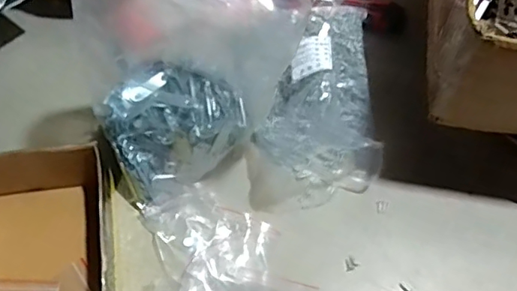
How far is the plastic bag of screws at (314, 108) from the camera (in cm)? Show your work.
Opposite edges: (315, 6), (315, 206)
Physical span ≈ 21.3 cm
Span in the image = 206 − 6 = 200 px
Focal length ≈ 540 px
Depth = focal length × physical span / span in the image = 540 × 21.3 / 200 = 57.5 cm
